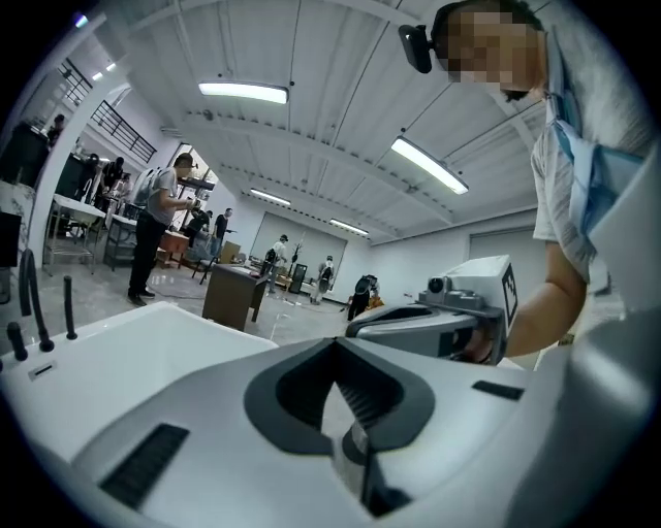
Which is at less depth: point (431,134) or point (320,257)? point (431,134)
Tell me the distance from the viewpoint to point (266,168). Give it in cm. 317
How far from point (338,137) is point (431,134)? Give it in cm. 124
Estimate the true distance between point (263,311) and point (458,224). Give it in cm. 406
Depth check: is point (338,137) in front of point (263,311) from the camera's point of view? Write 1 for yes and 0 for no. 1
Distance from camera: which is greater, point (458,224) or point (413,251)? point (413,251)
